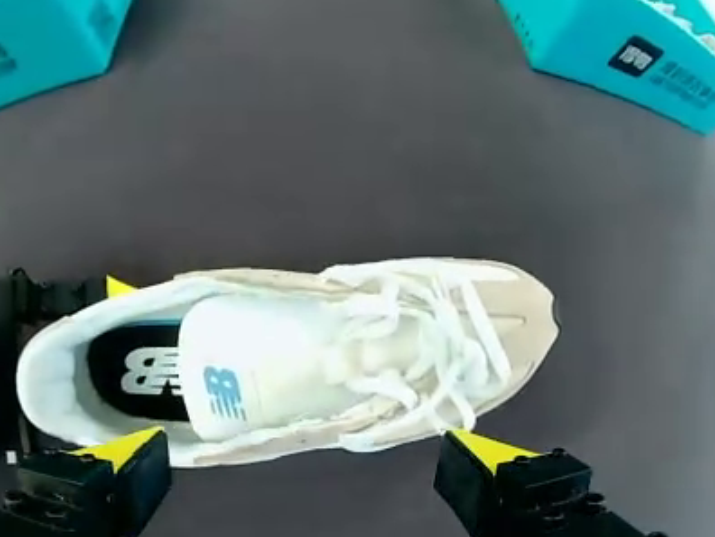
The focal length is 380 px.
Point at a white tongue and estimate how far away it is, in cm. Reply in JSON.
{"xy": [266, 362], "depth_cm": 15.4}
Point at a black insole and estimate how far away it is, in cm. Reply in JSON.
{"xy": [132, 358], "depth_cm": 19.6}
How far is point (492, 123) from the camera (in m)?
0.267
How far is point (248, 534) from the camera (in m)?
0.225
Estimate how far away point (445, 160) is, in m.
0.262
